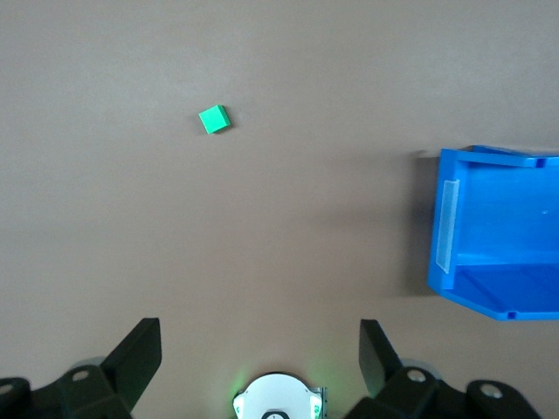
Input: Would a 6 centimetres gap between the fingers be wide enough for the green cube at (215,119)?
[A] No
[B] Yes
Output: B
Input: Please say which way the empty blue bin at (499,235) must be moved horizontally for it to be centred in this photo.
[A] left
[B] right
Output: A
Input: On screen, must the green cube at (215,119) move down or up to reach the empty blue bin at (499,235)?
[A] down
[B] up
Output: A
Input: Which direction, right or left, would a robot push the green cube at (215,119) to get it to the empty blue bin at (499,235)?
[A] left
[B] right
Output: B
